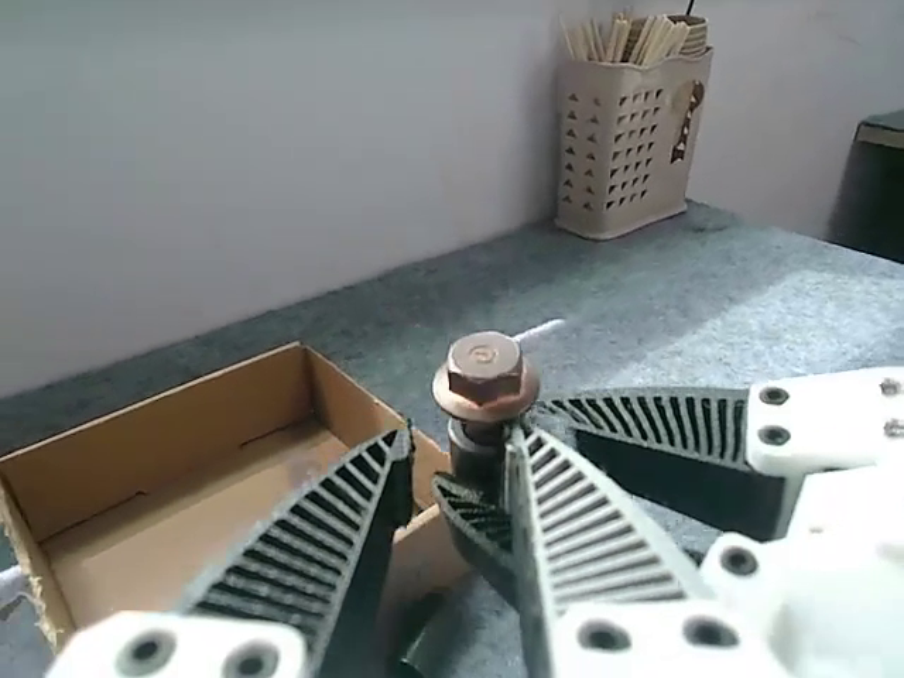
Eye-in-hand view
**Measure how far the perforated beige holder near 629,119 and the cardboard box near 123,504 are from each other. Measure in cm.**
~47.9cm.

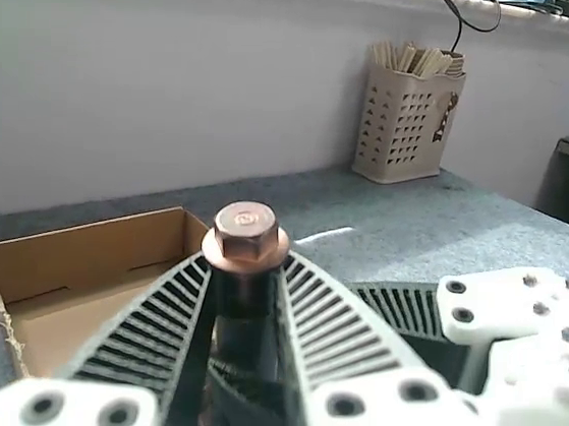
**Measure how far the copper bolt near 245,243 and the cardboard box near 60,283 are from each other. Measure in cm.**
~28.5cm.

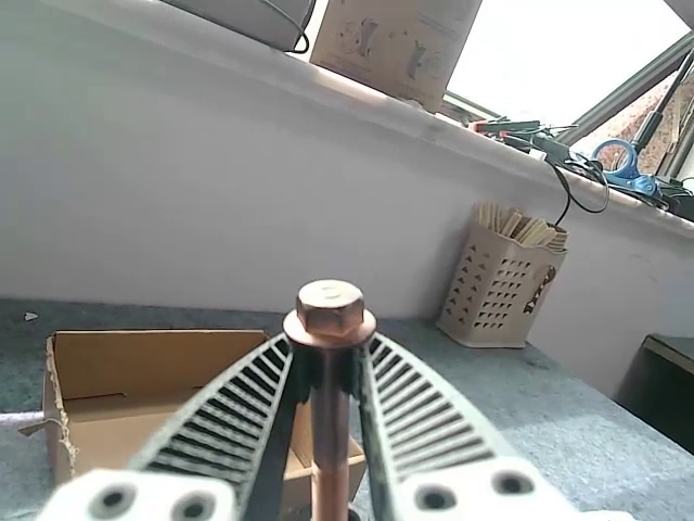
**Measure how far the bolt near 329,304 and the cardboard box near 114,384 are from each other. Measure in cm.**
~28.3cm.

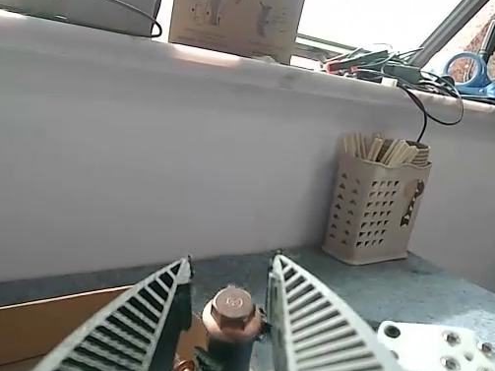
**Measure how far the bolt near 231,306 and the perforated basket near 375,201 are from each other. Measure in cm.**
~52.8cm.

